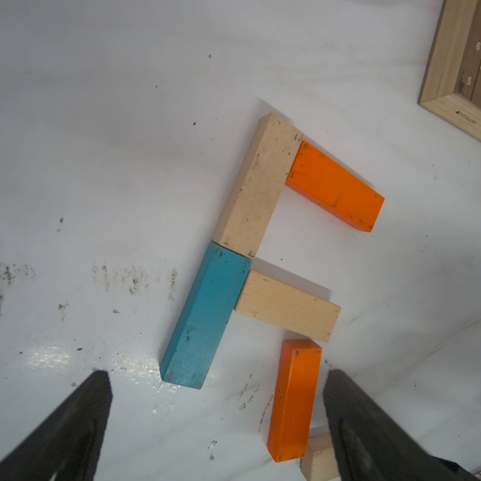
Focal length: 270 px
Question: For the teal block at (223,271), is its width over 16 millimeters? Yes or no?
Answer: Yes.

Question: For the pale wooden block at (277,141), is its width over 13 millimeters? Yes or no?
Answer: Yes.

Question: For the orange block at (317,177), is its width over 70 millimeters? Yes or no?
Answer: No.

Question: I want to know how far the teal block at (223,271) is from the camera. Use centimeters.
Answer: Around 17.8 centimeters.

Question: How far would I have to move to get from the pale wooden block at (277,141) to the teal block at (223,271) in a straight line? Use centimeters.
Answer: Just about 8.9 centimeters.

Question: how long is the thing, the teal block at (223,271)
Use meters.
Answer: My estimate is 0.089 meters.

